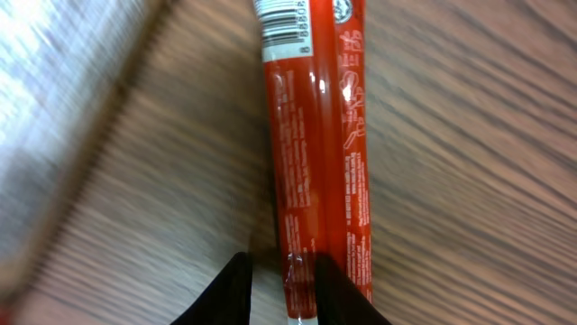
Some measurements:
Of the spot at pixel column 55, row 108 and the spot at pixel column 191, row 263, the one nearer the lens is the spot at pixel column 55, row 108.
The distance from the spot at pixel column 55, row 108 to the spot at pixel column 376, row 240 is 10 centimeters.
From the look of it, the spot at pixel column 535, row 30 is 9 centimeters from the camera.
The spot at pixel column 376, row 240 appears at a camera distance of 10 centimeters.
From the look of it, the spot at pixel column 340, row 257 is 9 centimeters from the camera.
The spot at pixel column 163, row 206 appears at a camera distance of 10 centimeters.
